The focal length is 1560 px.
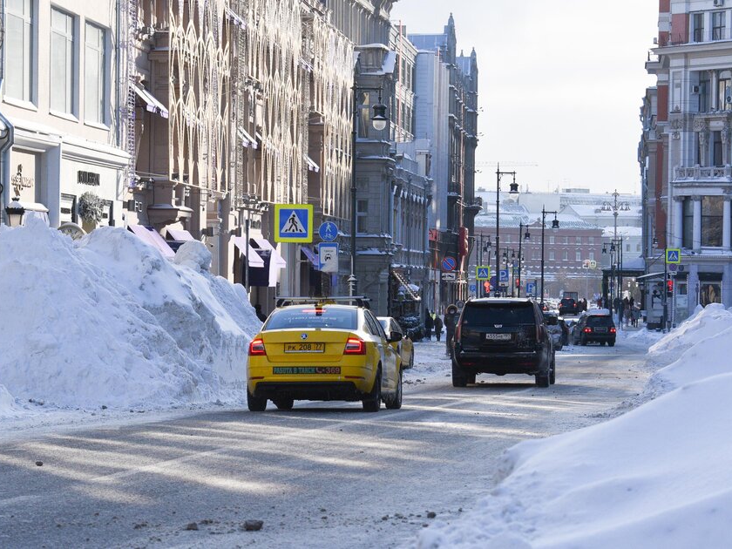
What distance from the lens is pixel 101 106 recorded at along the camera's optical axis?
40811 millimetres

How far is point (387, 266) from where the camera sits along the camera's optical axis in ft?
260

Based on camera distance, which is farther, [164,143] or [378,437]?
[164,143]

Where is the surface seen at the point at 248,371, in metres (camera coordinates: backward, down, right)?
(-20.52, 1.27, -1.54)

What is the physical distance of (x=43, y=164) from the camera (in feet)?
121

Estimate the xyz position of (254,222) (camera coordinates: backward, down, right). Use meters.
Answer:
(-59.42, -1.97, -4.22)

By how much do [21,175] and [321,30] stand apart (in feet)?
122

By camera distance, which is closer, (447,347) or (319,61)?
(447,347)

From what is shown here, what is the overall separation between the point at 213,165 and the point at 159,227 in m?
5.79

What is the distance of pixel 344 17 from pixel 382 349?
58.2m

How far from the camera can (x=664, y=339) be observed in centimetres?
5968

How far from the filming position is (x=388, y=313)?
227 feet

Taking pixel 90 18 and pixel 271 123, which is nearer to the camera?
pixel 90 18

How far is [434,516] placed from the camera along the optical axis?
984 centimetres

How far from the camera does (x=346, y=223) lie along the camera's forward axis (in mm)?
77476

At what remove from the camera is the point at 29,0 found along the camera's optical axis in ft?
117

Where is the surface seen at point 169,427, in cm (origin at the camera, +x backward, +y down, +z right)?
(-1722, 168, -216)

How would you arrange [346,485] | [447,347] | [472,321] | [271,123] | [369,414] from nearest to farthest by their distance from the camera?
[346,485]
[369,414]
[472,321]
[447,347]
[271,123]

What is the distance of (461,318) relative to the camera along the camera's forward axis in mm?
30483

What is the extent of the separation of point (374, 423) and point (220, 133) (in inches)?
1395

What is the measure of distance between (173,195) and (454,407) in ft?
85.3

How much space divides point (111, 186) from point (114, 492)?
3108cm

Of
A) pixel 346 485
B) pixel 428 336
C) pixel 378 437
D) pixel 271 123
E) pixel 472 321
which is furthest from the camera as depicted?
pixel 428 336
